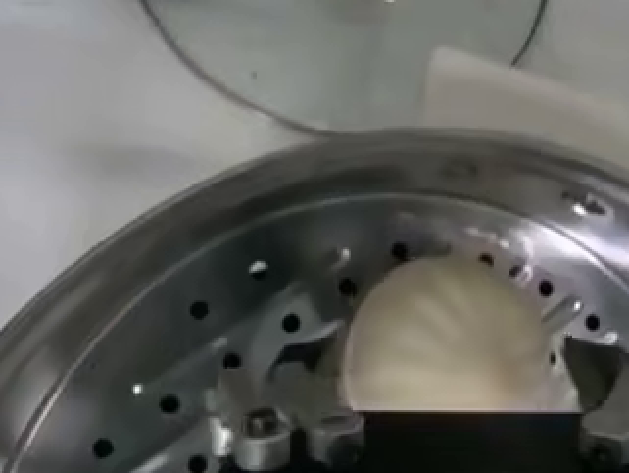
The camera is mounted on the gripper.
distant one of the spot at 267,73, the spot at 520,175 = the spot at 267,73
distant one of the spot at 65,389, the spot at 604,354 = the spot at 65,389
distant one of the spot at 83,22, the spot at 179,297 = the spot at 83,22
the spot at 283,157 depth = 25.0 centimetres
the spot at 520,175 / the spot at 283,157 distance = 9.3 centimetres
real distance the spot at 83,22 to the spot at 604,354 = 35.0 centimetres
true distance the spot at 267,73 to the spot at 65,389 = 21.9 centimetres
